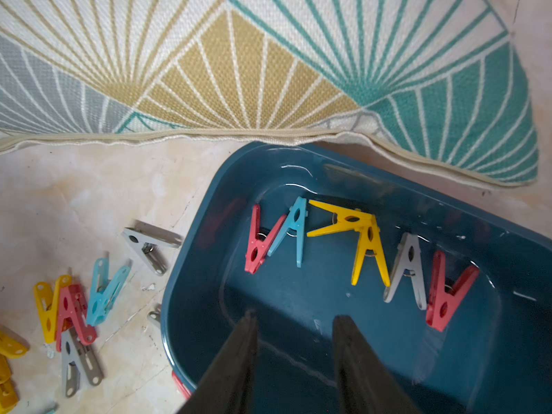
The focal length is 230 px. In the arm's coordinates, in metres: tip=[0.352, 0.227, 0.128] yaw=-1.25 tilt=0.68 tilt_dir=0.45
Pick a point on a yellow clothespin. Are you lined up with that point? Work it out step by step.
Yellow clothespin: pixel (355, 220)
Where the gripper would land if lowered straight down: (306, 293)
Gap right in the image ≈ 0.044 m
Gap up in the image ≈ 0.058 m
Image right, in the arm's axes = (cos(yaw), sin(yaw)) = (cos(-1.25), sin(-1.25)) = (0.315, -0.949)
Image up, in the arm's axes = (-sin(yaw), cos(yaw)) = (0.949, 0.315)
Move = gap right * image right + gap up * image up = 0.044 * (0.315, -0.949) + 0.058 * (0.949, 0.315) = (0.069, -0.023) m
New position = tip + move = (0.352, 0.227) + (0.069, -0.023) = (0.421, 0.204) m
Distance to move = sqrt(0.069^2 + (-0.023)^2) = 0.073 m
Lined up (within 0.02 m)? 0.073 >= 0.02, so no
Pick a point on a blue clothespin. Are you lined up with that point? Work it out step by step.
Blue clothespin: pixel (295, 220)
Where the gripper would land if lowered straight down: (306, 293)
Gap right in the image ≈ -0.009 m
Gap up in the image ≈ 0.059 m
Image right, in the arm's axes = (cos(yaw), sin(yaw)) = (cos(-1.25), sin(-1.25)) = (0.315, -0.949)
Image up, in the arm's axes = (-sin(yaw), cos(yaw)) = (0.949, 0.315)
Move = gap right * image right + gap up * image up = -0.009 * (0.315, -0.949) + 0.059 * (0.949, 0.315) = (0.053, 0.027) m
New position = tip + move = (0.352, 0.227) + (0.053, 0.027) = (0.405, 0.254) m
Distance to move = sqrt(0.053^2 + 0.027^2) = 0.059 m
Lined up (within 0.02 m)? 0.059 >= 0.02, so no
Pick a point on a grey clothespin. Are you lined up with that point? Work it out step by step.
Grey clothespin: pixel (79, 360)
Where the gripper would land if lowered straight down: (306, 293)
Gap right in the image ≈ -0.208 m
Gap up in the image ≈ -0.057 m
Image right, in the arm's axes = (cos(yaw), sin(yaw)) = (cos(-1.25), sin(-1.25)) = (0.315, -0.949)
Image up, in the arm's axes = (-sin(yaw), cos(yaw)) = (0.949, 0.315)
Move = gap right * image right + gap up * image up = -0.208 * (0.315, -0.949) + (-0.057) * (0.949, 0.315) = (-0.120, 0.179) m
New position = tip + move = (0.352, 0.227) + (-0.120, 0.179) = (0.232, 0.406) m
Distance to move = sqrt((-0.120)^2 + 0.179^2) = 0.216 m
Lined up (within 0.02 m)? 0.216 >= 0.02, so no
